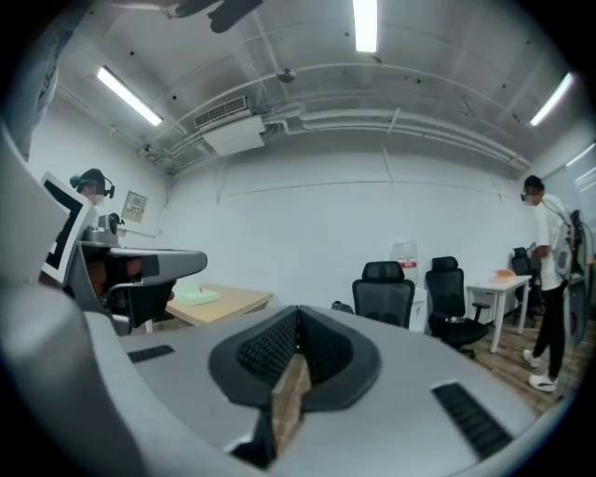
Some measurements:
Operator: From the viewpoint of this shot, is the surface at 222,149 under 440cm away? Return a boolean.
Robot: True
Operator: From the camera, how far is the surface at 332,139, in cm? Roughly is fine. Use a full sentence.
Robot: The surface at 332,139 has a depth from the camera of 179cm.
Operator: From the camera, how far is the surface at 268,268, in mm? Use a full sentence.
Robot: Looking through the camera, the surface at 268,268 is about 1610mm away.
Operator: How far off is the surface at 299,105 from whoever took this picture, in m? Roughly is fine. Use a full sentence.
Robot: The range from the camera to the surface at 299,105 is 1.34m.
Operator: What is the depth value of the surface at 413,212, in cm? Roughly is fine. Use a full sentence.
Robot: In camera coordinates, the surface at 413,212 has a depth of 135cm.
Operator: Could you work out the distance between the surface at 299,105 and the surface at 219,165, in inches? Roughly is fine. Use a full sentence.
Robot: The distance separating the surface at 299,105 and the surface at 219,165 is roughly 68in.
